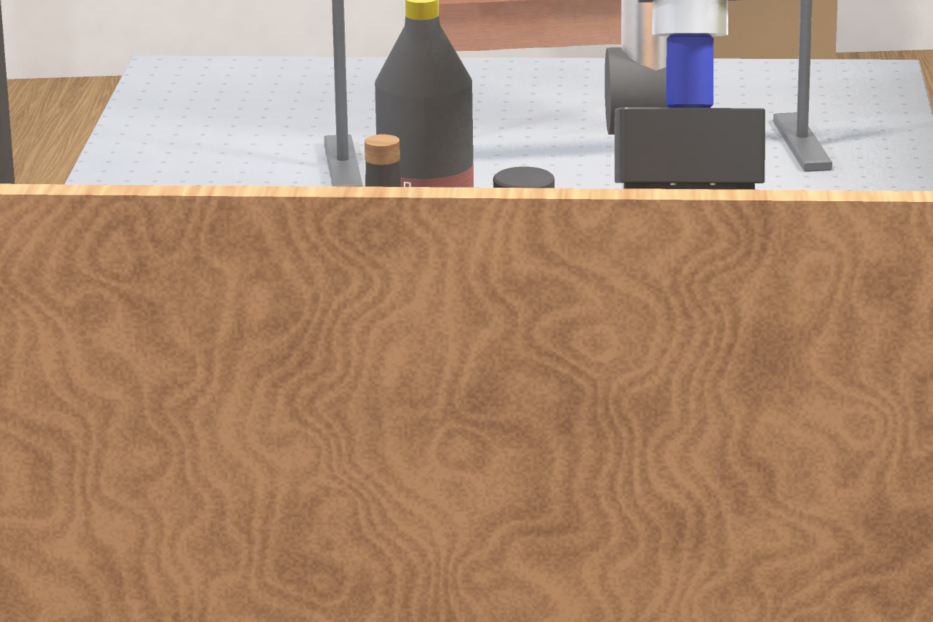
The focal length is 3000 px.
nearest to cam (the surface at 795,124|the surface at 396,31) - The surface at 795,124
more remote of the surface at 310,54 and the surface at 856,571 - The surface at 310,54
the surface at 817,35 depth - 5.12 m
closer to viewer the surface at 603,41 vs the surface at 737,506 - The surface at 737,506
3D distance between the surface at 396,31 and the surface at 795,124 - 2.59 m
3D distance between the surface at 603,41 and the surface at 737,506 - 1.17 m
